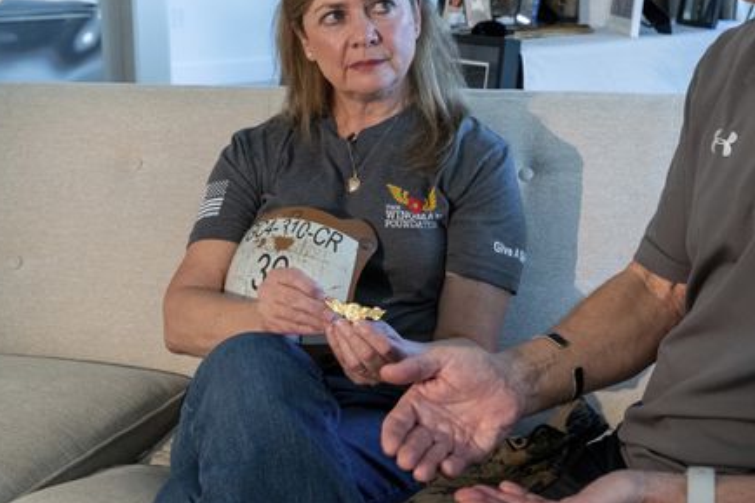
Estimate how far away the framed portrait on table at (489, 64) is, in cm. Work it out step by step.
Opposite edges: (459, 61), (523, 61)
Actual size ~ 15.1 cm
Apparent size = 523 - 459 = 64 px
Focal length ~ 1250 px
Distance = focal length * actual size / apparent size = 1250 * 15.1 / 64 = 294.9 cm
